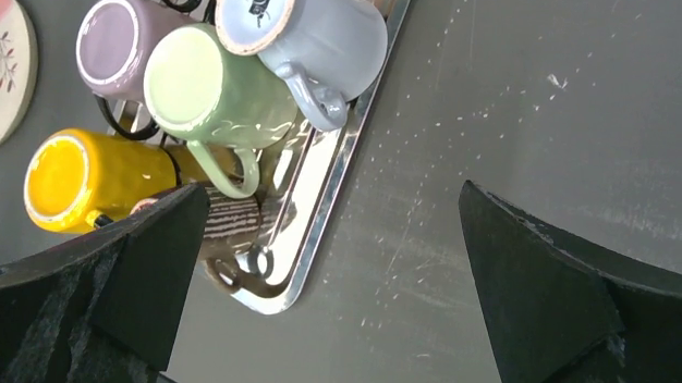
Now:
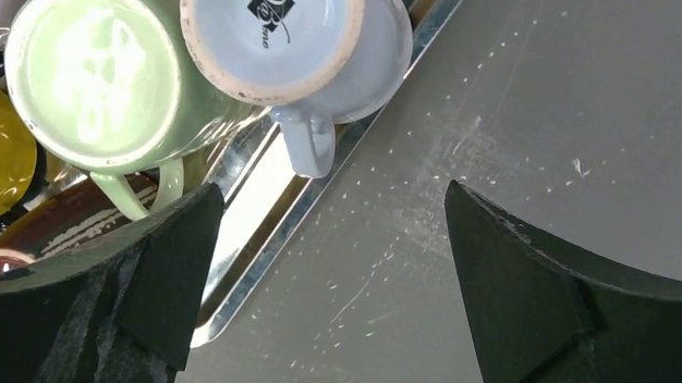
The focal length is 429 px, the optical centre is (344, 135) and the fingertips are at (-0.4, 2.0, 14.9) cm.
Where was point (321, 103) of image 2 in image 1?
[305, 59]
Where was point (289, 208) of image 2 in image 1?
[330, 174]
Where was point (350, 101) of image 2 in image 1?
[333, 62]
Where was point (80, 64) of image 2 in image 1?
[175, 73]
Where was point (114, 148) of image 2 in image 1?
[193, 116]
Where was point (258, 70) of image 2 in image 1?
[252, 37]
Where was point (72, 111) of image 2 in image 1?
[172, 100]
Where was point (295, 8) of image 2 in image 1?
[270, 1]
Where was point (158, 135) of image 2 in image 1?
[213, 101]
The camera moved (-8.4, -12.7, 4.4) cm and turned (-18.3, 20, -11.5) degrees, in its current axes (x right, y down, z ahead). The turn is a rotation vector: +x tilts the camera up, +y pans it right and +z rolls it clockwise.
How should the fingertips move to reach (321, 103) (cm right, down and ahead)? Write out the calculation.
Match in image 1: (305, 59)
Lens distortion: small
Without the rotation = (305, 59) rotated by (18.3, -20, 11.5) degrees = (162, -139)
Disparity in y = -139 - 103 = -242 px
Pixels from centre = -139 - 135 = -274 px
Depth = (focal length * move down - pixels from centre * move ahead) / disparity = (429 * (-12.7) - (-274) * 4.4) / (-242) = (-5448.3 - (-1205.6)) / (-242) = -4242.7 / (-242) = 17.5 cm
Right of the camera = (x - centre x) * depth / focal length = (321 - 344) * 17.5 / 429 = -0.9 cm
Down from the camera = (y - centre y) * depth / focal length = (103 - 135) * 17.5 / 429 = -1.3 cm
Offset = (right, down, depth) - fingertips = (-0.9, -1.3, 17.5) - (-0.4, 2.0, 14.9) = (-0.5, -3.3, 2.6) cm
If I closed now, would that point be between the fingertips? no
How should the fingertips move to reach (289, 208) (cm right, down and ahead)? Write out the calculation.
Match in image 1: (330, 174)
Lens distortion: small
Without the rotation = (330, 174) rotated by (18.3, -20, 11.5) degrees = (175, 12)
Disparity in y = 12 - 208 = -196 px
Pixels from centre = 12 - 135 = -123 px
Depth = (focal length * move down - pixels from centre * move ahead) / disparity = (429 * (-12.7) - (-123) * 4.4) / (-196) = (-5448.3 - (-541.2)) / (-196) = -4907.1 / (-196) = 25.0 cm
Right of the camera = (x - centre x) * depth / focal length = (289 - 344) * 25.0 / 429 = -3.2 cm
Down from the camera = (y - centre y) * depth / focal length = (208 - 135) * 25.0 / 429 = 4.3 cm
Offset = (right, down, depth) - fingertips = (-3.2, 4.3, 25.0) - (-0.4, 2.0, 14.9) = (-2.8, 2.3, 10.1) cm
If I closed now, would that point be between the fingertips? no
